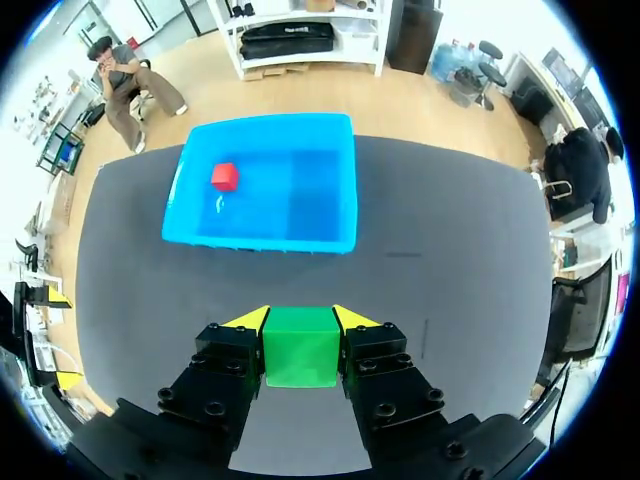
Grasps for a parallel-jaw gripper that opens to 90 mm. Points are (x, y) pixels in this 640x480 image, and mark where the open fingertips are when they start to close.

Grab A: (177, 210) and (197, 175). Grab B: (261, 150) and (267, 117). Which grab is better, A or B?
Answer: B

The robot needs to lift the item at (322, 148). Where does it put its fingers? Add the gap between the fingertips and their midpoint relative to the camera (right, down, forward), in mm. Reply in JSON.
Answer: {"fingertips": [[263, 229], [263, 268]], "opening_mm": 44, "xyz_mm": [-51, 18, 232]}

